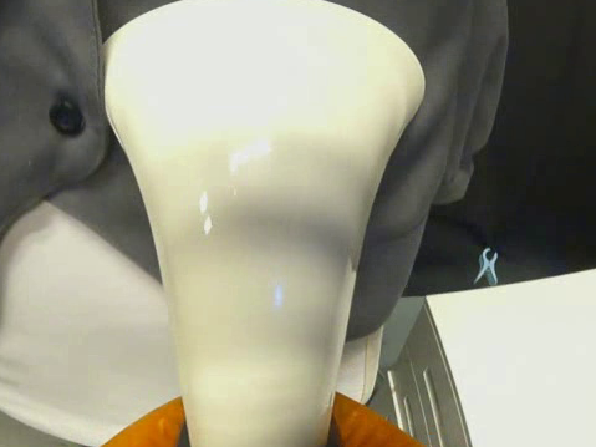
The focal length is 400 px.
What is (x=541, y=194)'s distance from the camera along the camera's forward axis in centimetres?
85.6

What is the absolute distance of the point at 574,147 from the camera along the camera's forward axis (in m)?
0.796

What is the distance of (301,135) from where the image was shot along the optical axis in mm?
105

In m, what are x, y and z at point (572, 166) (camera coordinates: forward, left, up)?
(0.819, -0.696, 0.160)

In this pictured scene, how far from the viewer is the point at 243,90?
0.104 meters

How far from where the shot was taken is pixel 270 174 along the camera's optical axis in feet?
0.335

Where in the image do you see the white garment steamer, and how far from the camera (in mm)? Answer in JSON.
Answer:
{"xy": [260, 265], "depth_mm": 100}

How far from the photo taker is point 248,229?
101 mm

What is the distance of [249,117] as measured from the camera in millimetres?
103

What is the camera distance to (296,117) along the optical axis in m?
0.105
